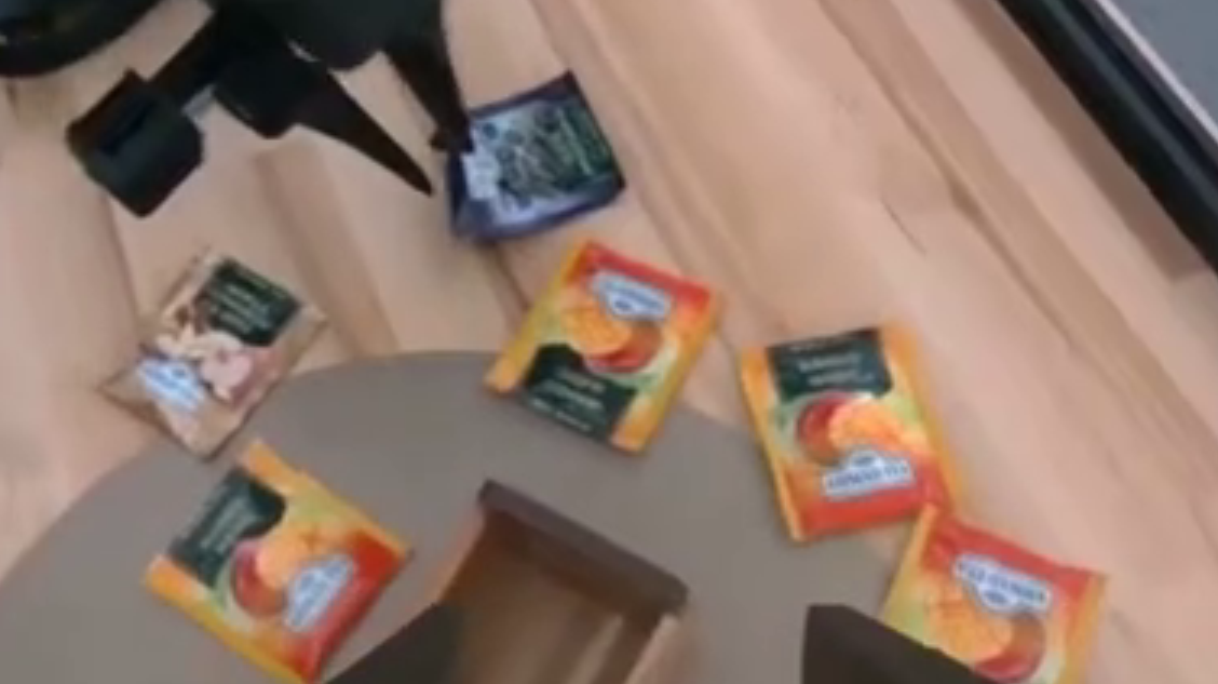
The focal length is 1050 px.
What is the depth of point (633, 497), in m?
0.383
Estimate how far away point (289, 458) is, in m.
0.402
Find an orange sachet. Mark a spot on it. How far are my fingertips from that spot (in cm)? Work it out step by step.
Where the fingertips would meet: pixel (653, 649), depth: about 10.9 cm
Orange sachet: pixel (989, 604), depth: about 35.1 cm
Ahead = object depth - fingertip depth = 35.1 - 10.9 = 24.2 cm
Right of the fingertips: about 13.6 cm
Down from the fingertips: about 2.7 cm
Straight-line distance = sqrt(ahead^2 + right^2 + down^2) = sqrt(24.2^2 + 13.6^2 + 2.7^2) = 27.9 cm
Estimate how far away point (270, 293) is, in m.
0.429
